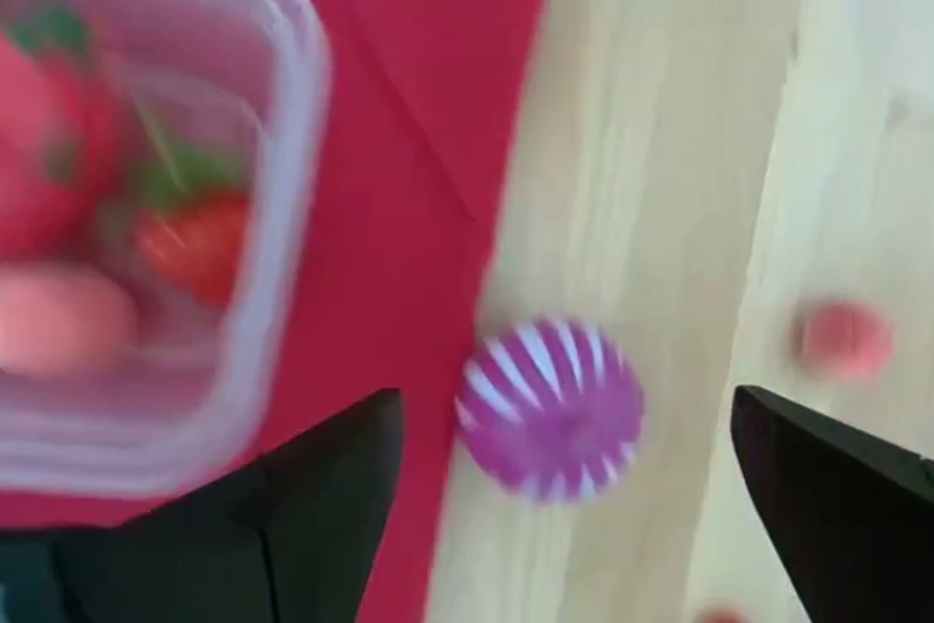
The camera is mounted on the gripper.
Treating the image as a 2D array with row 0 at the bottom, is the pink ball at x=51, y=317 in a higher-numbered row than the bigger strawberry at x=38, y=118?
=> no
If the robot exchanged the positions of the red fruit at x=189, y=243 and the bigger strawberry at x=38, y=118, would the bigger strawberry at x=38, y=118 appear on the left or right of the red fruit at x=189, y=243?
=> right
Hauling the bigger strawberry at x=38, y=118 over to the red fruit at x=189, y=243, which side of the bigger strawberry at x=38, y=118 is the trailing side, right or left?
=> left
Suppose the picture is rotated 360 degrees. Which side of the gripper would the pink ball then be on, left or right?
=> left
